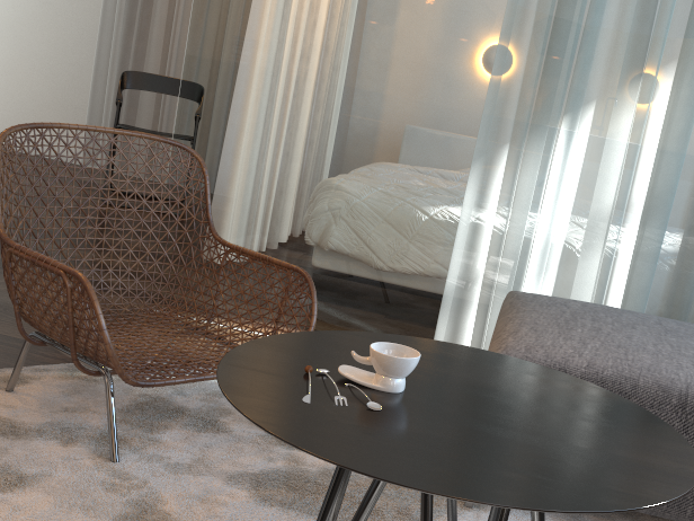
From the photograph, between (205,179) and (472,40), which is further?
(472,40)

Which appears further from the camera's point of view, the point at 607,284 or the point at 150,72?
the point at 150,72

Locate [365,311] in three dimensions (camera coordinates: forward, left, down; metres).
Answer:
(3.64, -0.07, 0.19)

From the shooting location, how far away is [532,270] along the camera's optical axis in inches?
137

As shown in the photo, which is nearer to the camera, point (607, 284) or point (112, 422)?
point (112, 422)

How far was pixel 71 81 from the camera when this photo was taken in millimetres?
7260

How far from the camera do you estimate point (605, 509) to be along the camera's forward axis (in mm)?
1374

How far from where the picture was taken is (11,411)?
2589 millimetres

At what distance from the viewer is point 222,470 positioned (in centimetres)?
243

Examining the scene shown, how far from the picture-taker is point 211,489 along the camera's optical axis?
2312 millimetres

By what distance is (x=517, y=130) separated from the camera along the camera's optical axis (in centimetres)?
343

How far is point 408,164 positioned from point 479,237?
36 cm

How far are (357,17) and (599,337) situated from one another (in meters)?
1.50

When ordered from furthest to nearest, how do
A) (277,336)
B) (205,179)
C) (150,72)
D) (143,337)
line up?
(150,72) > (205,179) > (143,337) > (277,336)

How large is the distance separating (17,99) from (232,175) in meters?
4.25

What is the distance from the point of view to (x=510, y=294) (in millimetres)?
3241

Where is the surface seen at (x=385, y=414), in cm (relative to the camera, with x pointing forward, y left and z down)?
(162, -6, 25)

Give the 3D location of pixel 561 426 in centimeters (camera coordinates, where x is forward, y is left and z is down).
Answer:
(171, -37, 29)

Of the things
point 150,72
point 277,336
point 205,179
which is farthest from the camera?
point 150,72

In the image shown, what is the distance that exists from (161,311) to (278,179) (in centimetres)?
82

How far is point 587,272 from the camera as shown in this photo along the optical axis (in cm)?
345

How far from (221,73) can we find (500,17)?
3.33 feet

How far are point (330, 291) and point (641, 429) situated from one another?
1.98m
